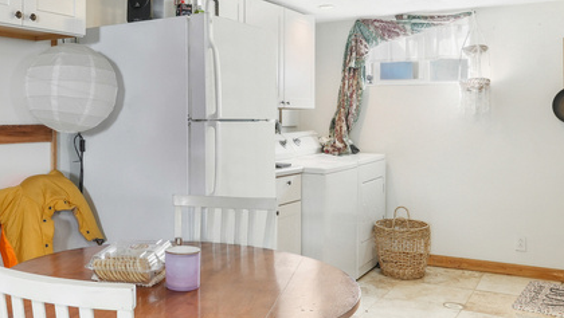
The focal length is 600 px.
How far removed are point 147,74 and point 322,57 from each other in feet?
10.7

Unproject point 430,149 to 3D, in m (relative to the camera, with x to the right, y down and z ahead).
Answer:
(1.26, -0.11, 5.70)

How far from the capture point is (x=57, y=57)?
8.23ft

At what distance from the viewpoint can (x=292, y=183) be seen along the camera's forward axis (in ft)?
13.9

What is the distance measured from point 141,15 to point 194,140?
32.7 inches

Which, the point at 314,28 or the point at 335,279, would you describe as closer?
the point at 335,279

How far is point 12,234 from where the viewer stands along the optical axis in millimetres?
2609

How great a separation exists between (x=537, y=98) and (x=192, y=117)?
3.53 metres

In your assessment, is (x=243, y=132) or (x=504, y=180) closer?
(x=243, y=132)

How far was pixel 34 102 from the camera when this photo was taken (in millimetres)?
2511

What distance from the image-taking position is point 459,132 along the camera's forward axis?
5.60 metres

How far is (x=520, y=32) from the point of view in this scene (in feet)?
17.6

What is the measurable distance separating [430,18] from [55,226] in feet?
12.8

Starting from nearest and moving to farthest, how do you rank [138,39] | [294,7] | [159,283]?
[159,283] < [138,39] < [294,7]

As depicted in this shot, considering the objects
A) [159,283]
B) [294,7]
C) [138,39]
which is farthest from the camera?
[294,7]

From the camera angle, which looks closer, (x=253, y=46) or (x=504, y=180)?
(x=253, y=46)

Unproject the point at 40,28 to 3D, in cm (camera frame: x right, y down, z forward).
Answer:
(-112, -61, 262)

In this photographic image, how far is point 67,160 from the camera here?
316 cm

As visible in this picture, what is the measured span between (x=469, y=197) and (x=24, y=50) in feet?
13.3

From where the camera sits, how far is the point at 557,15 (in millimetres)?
5250

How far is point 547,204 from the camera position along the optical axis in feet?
17.8

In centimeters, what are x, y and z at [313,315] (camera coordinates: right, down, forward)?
(6, 39, 159)

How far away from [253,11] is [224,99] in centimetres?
160
